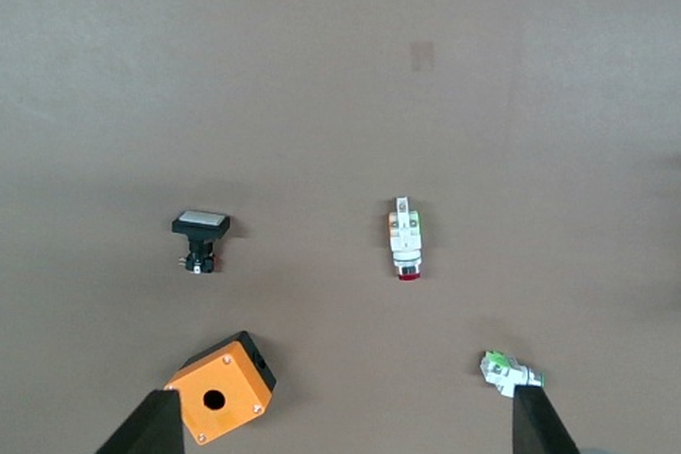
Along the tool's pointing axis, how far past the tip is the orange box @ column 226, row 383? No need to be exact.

Around 37 centimeters forward.

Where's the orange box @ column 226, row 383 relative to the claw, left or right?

My answer: left.

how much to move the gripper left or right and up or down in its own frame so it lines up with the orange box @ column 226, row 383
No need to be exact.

Shift 15 centimeters left and 16 centimeters down.

